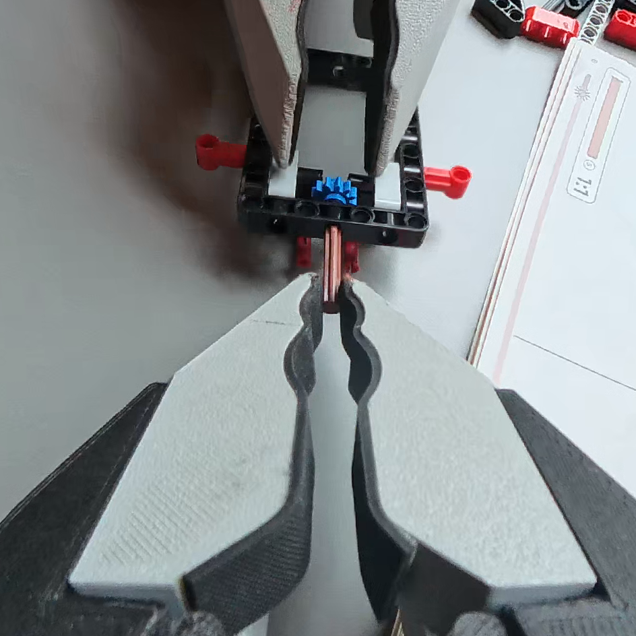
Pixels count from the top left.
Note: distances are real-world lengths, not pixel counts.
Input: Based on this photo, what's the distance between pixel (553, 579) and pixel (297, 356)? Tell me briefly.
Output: roughly 2.3 in
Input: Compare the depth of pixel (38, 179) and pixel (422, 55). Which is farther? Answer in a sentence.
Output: That would be pixel (38, 179).
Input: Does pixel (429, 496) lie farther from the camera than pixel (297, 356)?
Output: no
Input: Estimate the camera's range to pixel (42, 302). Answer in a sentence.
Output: Its depth is about 6.7 in.
